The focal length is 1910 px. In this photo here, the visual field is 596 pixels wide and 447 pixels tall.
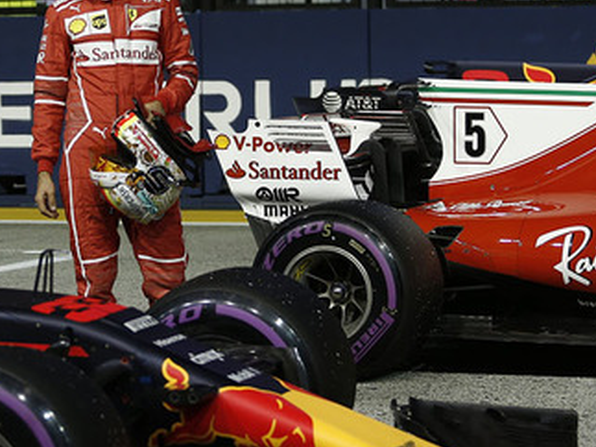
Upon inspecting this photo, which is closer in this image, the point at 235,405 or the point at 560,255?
the point at 235,405

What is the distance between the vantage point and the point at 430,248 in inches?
281

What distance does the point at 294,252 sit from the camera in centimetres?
723

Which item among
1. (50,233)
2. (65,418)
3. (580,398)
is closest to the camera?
(65,418)

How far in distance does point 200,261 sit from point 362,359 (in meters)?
3.66

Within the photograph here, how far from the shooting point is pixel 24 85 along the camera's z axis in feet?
45.7

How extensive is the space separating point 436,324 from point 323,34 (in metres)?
6.59

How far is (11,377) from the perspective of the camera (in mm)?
4085

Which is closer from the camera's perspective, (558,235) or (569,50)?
(558,235)

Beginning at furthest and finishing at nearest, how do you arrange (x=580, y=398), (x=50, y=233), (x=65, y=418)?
1. (x=50, y=233)
2. (x=580, y=398)
3. (x=65, y=418)

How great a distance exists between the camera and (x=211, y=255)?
35.9 feet

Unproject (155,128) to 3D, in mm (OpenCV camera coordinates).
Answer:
(-538, -360, 7219)

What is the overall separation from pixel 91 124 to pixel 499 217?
5.31 ft

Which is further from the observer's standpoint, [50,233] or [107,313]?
[50,233]

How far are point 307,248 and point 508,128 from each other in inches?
56.4

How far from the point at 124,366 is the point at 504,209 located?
3.40 m

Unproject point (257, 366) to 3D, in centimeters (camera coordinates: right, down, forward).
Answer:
(-11, 38, 503)

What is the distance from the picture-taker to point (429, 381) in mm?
7303

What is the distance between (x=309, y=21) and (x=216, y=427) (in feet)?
30.9

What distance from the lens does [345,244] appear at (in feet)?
23.4

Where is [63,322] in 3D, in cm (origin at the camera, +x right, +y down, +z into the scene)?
(-56, 24, 455)

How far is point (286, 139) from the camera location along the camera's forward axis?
8.00m

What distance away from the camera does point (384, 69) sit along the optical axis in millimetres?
13589
